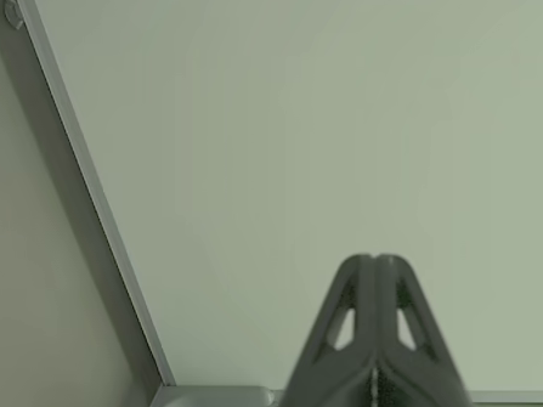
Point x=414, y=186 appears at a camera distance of 0.697 m.
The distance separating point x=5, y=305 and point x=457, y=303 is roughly 0.561 m.
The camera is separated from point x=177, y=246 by 0.824 m.
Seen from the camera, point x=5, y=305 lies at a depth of 0.737 m.
